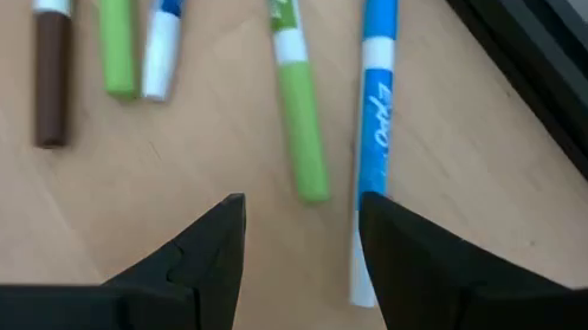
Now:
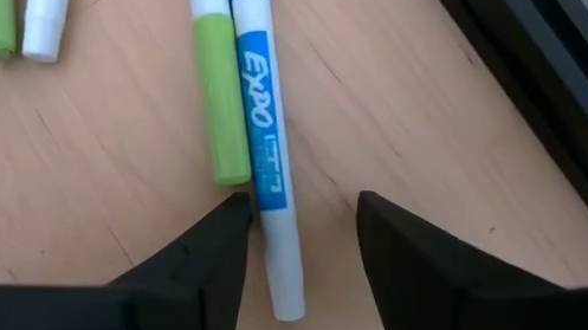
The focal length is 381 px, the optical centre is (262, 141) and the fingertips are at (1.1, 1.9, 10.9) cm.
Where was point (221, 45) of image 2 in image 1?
[302, 87]
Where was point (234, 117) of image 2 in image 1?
[314, 145]
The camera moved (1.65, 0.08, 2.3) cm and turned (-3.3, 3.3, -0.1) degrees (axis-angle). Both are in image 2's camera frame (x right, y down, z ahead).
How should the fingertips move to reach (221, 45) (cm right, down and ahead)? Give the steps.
Match in image 1: (302, 87)
Lens distortion: small
Corrected for the turn = (302, 87) rotated by (3.3, -3.3, 0.1) degrees = (280, 65)
Disparity in x = 280 - 221 = 59 px
Pixels from centre = 280 - 262 = 18 px
Depth = (focal length × move right - pixels from centre × move ahead) / disparity = (381 × 1.65 - 18 × 2.3) / 59 = (628.65 - 41.4) / 59 = 587.25 / 59 = 10.0 cm
Right of the camera = (x - centre x) × depth / focal length = (221 - 262) × 10.0 / 381 = -1.1 cm
Down from the camera = (y - centre y) × depth / focal length = (45 - 141) × 10.0 / 381 = -2.5 cm
From the fingertips = (right, down, depth) - fingertips = (-1.1, -2.5, 10.0) - (1.1, 1.9, 10.9) = (-2.2, -4.4, -0.9) cm
Between the fingers? no
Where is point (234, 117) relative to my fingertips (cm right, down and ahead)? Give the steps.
Match in image 1: (314, 145)
Lens distortion: small
Corrected for the turn = (314, 145) rotated by (3.3, -3.3, 0.1) degrees = (292, 123)
Disparity in x = 292 - 234 = 58 px
Pixels from centre = 292 - 262 = 30 px
Depth = (focal length × move right - pixels from centre × move ahead) / disparity = (381 × 1.65 - 30 × 2.3) / 58 = (628.65 - 69) / 58 = 559.65 / 58 = 9.6 cm
Right of the camera = (x - centre x) × depth / focal length = (234 - 262) × 9.6 / 381 = -0.7 cm
Down from the camera = (y - centre y) × depth / focal length = (117 - 141) × 9.6 / 381 = -0.6 cm
From the fingertips = (right, down, depth) - fingertips = (-0.7, -0.6, 9.6) - (1.1, 1.9, 10.9) = (-1.8, -2.5, -1.3) cm
Between the fingers? no
